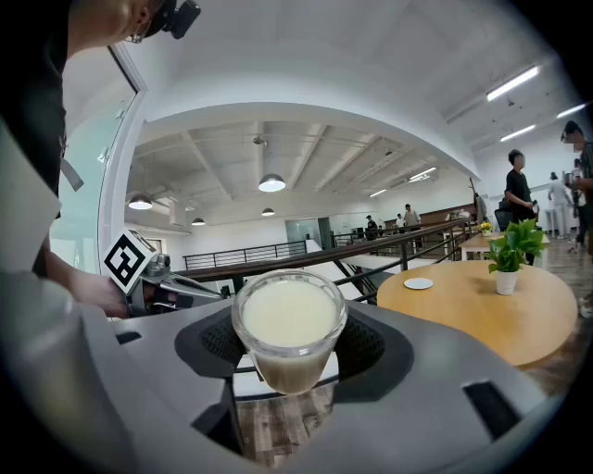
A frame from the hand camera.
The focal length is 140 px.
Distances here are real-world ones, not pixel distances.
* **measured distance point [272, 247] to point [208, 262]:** 3.2 meters.
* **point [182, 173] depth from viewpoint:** 3.2 meters.
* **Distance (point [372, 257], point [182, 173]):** 6.6 meters.
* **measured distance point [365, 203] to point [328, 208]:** 2.2 meters.
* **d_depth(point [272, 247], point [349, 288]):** 3.2 meters.
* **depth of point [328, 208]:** 7.1 meters.
